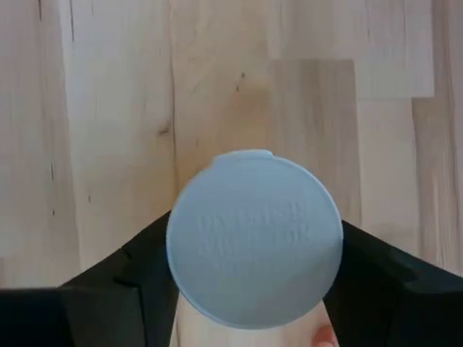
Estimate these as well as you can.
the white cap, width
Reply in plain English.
Around 1.8 inches across.

